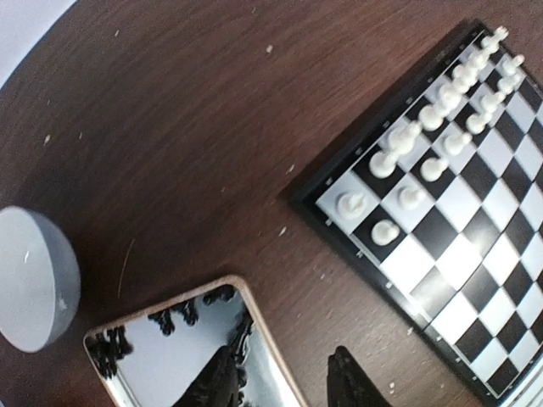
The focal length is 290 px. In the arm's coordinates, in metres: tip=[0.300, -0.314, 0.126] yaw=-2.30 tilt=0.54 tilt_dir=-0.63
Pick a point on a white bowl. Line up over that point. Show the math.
White bowl: at (40, 281)
Where the gripper would land: (290, 299)
Offset right in the image: about -0.181 m
Offset up in the image: about 0.007 m
Image right, in the arm's axes = (cos(yaw), sin(yaw)) = (cos(-2.30), sin(-2.30)) = (-0.666, -0.746)
Image up, in the arm's axes = (-sin(yaw), cos(yaw)) = (0.746, -0.666)
Move = offset right * image right + offset up * image up = -0.181 * (-0.666, -0.746) + 0.007 * (0.746, -0.666) = (0.126, 0.130) m
New position = tip + move = (0.300, -0.314) + (0.126, 0.130) = (0.426, -0.184) m
Length of the move = sqrt(0.126^2 + 0.130^2) = 0.181 m
Lined up already (within 0.02 m)? 0.181 >= 0.02, so no
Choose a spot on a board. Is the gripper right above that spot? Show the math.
Board: at (459, 271)
Where the gripper would land: (290, 299)
Offset right in the image: about 0.131 m
Offset up in the image: about 0.017 m
Image right, in the arm's axes = (cos(yaw), sin(yaw)) = (cos(-2.30), sin(-2.30)) = (-0.666, -0.746)
Image up, in the arm's axes = (-sin(yaw), cos(yaw)) = (0.746, -0.666)
Move = offset right * image right + offset up * image up = 0.131 * (-0.666, -0.746) + 0.017 * (0.746, -0.666) = (-0.075, -0.109) m
New position = tip + move = (0.300, -0.314) + (-0.075, -0.109) = (0.225, -0.423) m
Length of the move = sqrt((-0.075)^2 + (-0.109)^2) = 0.132 m
Lined up (within 0.02 m)? 0.132 >= 0.02, so no
